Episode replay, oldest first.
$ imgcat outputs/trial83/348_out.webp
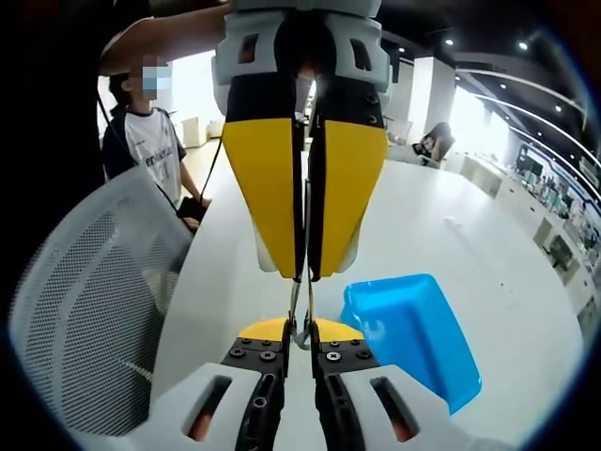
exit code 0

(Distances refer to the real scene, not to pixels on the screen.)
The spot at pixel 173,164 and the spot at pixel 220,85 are 818 mm apart.
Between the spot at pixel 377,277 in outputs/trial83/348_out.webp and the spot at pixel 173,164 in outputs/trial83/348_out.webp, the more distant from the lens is the spot at pixel 173,164 in outputs/trial83/348_out.webp.
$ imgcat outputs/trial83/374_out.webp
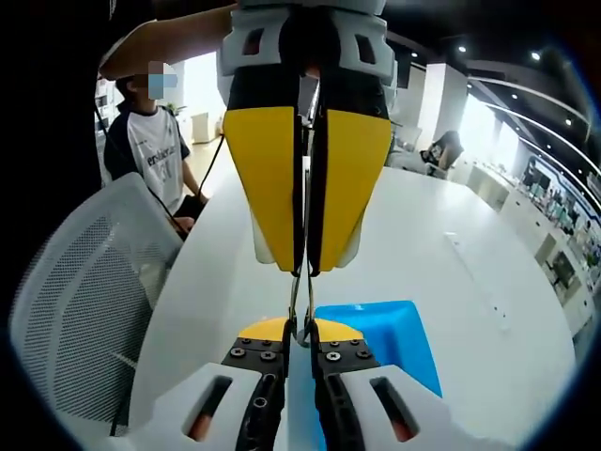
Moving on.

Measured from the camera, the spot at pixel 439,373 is 159 mm away.
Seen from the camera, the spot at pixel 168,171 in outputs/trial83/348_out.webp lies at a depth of 633 mm.
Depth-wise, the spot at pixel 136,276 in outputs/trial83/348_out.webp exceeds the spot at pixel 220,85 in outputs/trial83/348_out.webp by 136 mm.
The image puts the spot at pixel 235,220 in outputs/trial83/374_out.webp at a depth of 375 mm.
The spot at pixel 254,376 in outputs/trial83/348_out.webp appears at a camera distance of 52 mm.
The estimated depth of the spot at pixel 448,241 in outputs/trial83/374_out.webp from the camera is 391 mm.
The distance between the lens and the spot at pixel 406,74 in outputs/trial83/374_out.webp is 1111 mm.
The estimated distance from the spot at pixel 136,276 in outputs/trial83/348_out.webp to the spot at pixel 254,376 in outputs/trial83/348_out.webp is 247 mm.
